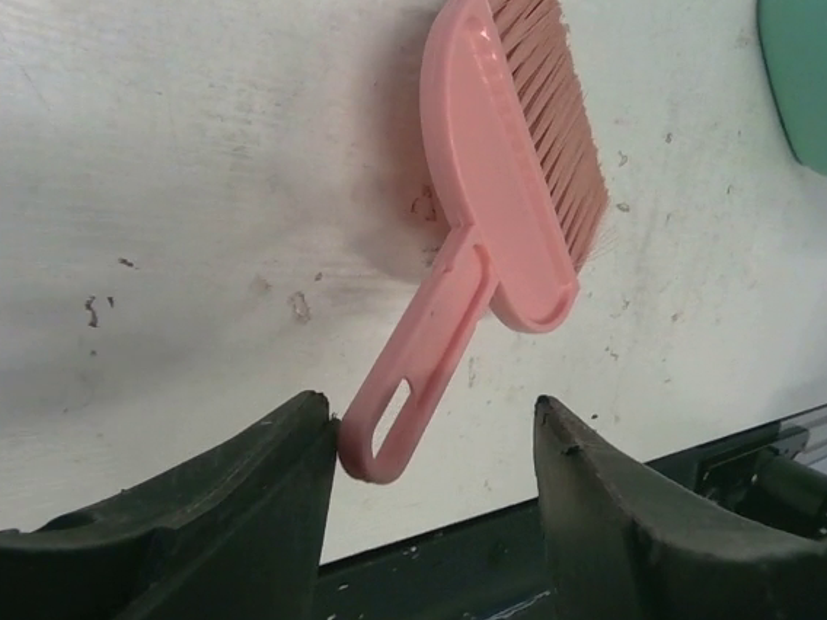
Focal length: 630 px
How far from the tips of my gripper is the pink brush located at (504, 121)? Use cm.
9.9 cm

